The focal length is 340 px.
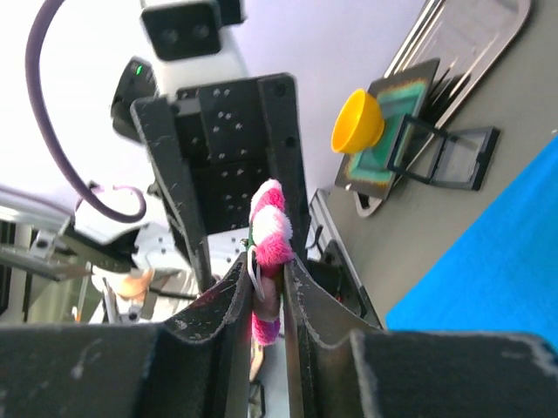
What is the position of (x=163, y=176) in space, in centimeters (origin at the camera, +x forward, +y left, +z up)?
(19.1, 6.5, 2.0)

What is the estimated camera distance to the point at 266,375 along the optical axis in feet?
2.53

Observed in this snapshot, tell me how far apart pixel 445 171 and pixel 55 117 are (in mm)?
767

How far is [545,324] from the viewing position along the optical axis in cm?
25.6

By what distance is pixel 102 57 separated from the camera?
0.67 meters

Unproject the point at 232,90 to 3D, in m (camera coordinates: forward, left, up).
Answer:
(0.199, 0.027, 0.071)

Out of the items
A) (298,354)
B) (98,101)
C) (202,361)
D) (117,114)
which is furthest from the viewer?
(98,101)

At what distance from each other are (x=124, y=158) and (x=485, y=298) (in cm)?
74.5

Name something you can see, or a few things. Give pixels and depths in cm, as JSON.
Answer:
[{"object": "brooch", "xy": [269, 228], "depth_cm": 12.4}]

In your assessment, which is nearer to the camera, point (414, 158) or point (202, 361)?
point (202, 361)

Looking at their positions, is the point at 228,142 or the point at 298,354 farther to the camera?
the point at 228,142

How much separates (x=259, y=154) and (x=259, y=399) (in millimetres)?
687

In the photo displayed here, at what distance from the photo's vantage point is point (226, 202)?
0.712 feet

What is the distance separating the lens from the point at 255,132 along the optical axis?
0.21m

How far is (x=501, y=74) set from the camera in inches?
14.68

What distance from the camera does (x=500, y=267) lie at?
0.30m

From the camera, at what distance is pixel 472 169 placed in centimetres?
36.4

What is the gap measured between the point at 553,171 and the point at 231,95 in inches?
10.79
